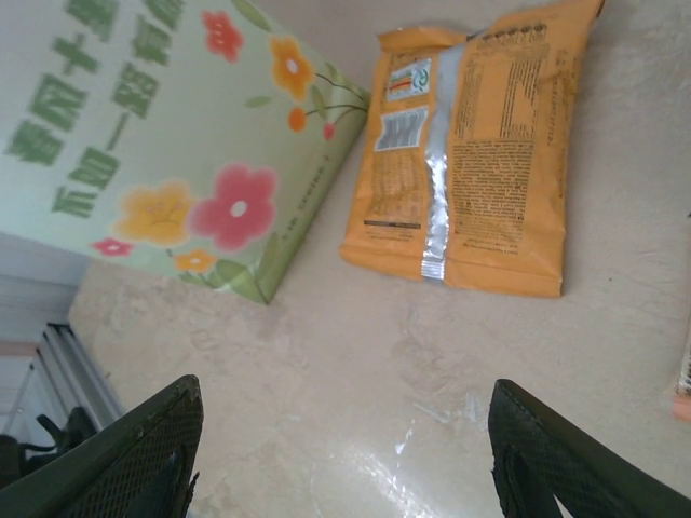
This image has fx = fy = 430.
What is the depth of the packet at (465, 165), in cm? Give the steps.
Physical size ~ 16.1 cm
Endpoints: (448, 284), (485, 31)
Apparent size = sqrt((485 - 448)**2 + (284 - 31)**2) = 256 px
Depth = focal length * physical size / apparent size = 430 * 16.1 / 256 = 27.0 cm
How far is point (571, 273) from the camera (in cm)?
23.8
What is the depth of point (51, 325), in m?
0.710
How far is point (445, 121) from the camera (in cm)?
26.7
